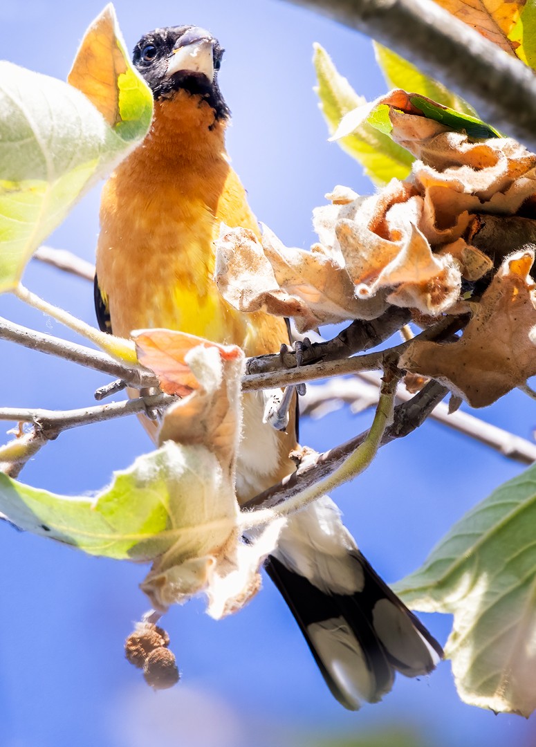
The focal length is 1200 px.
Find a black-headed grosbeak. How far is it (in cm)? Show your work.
Location: (185, 298)
Opposite edges: (137, 47), (373, 701)
Size in the image = √((373 − 137)² + (701 − 47)²) = 695 px
Actual size ≈ 16.8 cm
Depth = focal length × actual size / size in the image = 1200 × 16.8 / 695 = 29.0 cm
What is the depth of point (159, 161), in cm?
28.8
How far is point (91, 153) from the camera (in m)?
0.14
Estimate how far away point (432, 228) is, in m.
0.15
